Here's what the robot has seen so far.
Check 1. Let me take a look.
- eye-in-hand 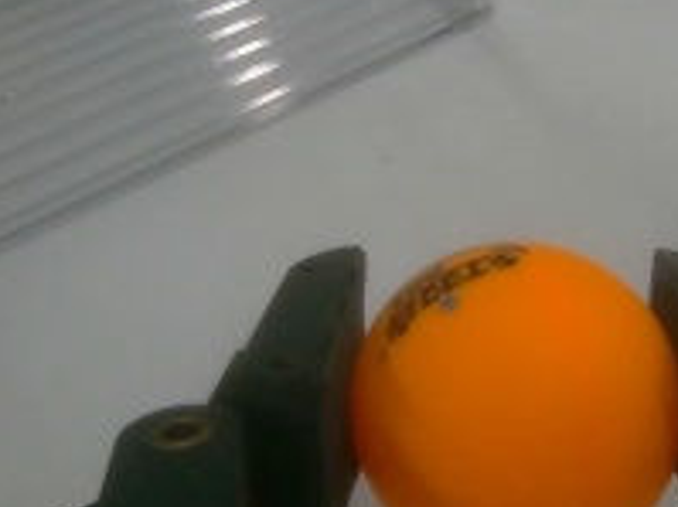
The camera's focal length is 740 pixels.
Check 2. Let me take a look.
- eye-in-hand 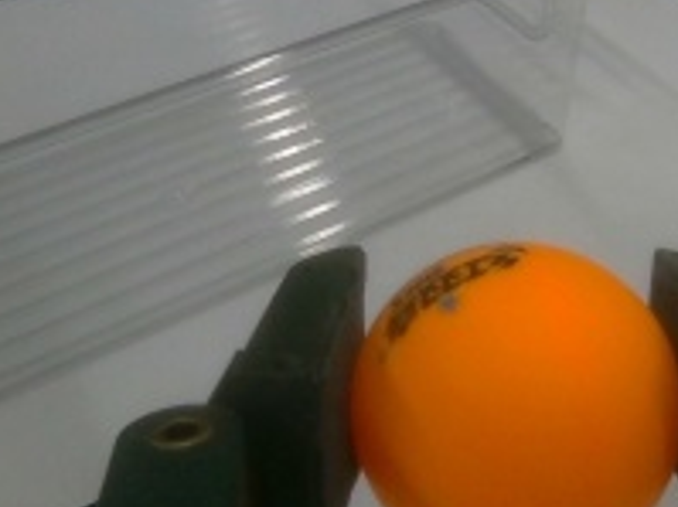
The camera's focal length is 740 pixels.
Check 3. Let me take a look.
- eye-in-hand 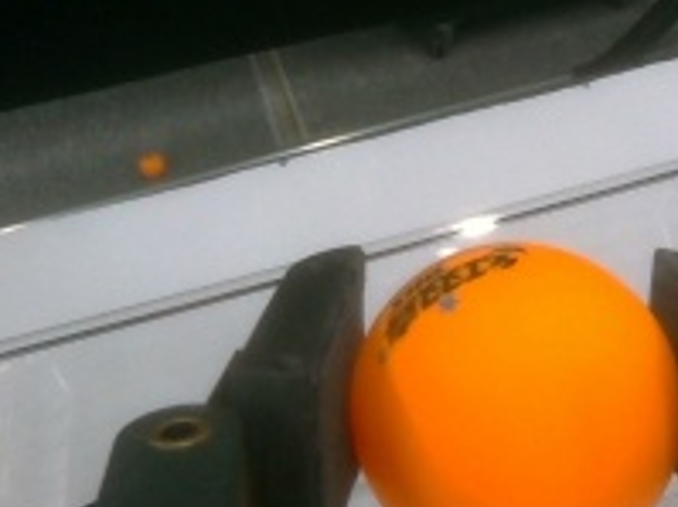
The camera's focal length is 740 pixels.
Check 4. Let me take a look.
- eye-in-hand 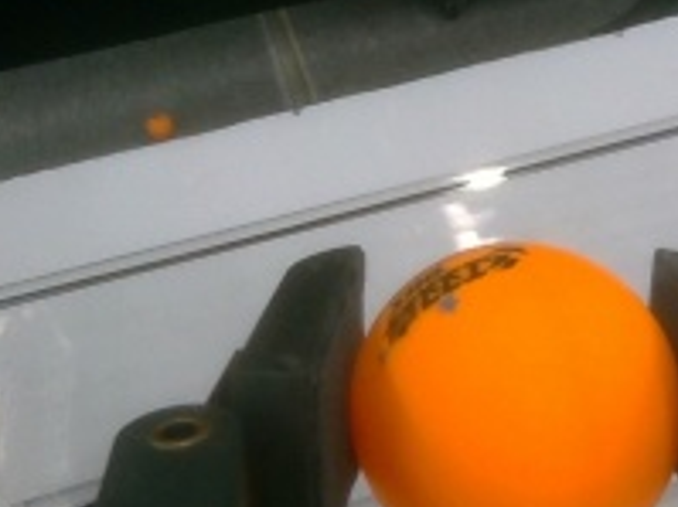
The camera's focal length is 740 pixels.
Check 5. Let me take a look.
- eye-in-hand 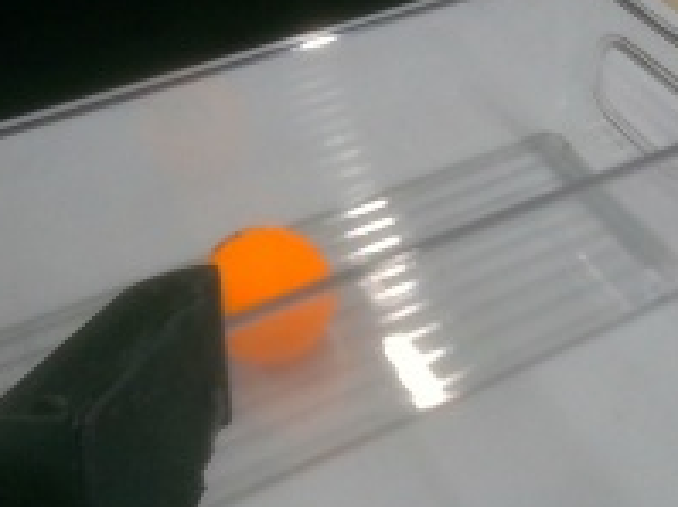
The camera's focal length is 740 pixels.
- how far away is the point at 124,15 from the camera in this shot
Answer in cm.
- 118.4 centimetres
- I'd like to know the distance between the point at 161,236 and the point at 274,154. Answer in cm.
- 4.8 centimetres
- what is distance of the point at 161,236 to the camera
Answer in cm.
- 26.3 centimetres
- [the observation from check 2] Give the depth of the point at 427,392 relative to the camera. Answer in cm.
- 7.0 centimetres
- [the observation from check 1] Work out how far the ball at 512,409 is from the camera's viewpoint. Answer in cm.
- 6.8 centimetres
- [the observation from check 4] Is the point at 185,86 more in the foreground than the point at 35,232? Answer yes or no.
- no
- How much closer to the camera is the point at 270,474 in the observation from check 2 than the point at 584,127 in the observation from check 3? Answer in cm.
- 21.1 centimetres
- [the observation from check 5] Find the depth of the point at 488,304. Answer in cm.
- 20.6 centimetres
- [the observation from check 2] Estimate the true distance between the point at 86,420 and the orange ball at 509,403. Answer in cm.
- 16.0 centimetres
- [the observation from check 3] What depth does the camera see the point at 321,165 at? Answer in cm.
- 27.9 centimetres
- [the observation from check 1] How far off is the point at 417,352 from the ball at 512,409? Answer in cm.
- 1.1 centimetres
